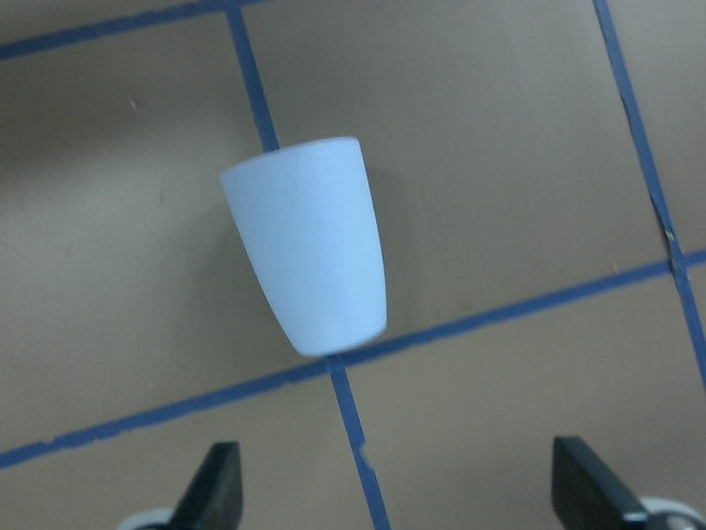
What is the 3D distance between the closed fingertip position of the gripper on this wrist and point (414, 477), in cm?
18.0

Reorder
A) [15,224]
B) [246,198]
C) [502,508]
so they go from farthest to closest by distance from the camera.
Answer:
[502,508] > [15,224] > [246,198]

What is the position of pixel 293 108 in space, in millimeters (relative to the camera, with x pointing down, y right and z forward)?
(-99, -38, 321)

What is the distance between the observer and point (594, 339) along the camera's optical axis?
1.107 ft

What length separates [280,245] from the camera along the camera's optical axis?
0.251 m

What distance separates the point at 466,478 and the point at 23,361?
0.911 ft

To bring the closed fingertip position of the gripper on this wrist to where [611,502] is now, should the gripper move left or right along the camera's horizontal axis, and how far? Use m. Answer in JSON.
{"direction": "right", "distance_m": 0.044}

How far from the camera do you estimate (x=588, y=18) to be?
1.130 ft

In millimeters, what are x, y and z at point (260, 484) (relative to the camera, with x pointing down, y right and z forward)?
(132, -57, 311)

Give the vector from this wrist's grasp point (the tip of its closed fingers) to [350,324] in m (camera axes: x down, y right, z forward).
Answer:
(-0.029, -0.014, 0.101)

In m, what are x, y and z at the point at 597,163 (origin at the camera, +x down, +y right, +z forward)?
(-0.069, 0.162, 0.341)

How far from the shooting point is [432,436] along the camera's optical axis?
324 mm

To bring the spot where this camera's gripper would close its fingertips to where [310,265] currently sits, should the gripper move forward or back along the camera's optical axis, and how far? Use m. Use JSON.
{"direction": "forward", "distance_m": 0.091}

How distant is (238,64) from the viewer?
0.318 m

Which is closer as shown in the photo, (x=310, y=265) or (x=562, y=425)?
(x=310, y=265)

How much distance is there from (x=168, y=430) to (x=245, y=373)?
5.6 cm

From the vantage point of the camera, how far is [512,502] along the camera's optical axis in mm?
328

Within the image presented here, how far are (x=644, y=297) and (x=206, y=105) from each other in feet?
1.019

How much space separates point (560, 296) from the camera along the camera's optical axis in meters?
0.336

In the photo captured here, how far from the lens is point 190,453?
1.009ft

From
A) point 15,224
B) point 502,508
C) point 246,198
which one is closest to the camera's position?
point 246,198

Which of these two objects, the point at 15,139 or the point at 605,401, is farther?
the point at 605,401

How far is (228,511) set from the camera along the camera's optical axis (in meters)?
0.130

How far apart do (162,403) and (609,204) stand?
312 mm

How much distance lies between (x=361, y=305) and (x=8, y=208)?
218 millimetres

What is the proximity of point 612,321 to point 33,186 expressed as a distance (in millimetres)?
373
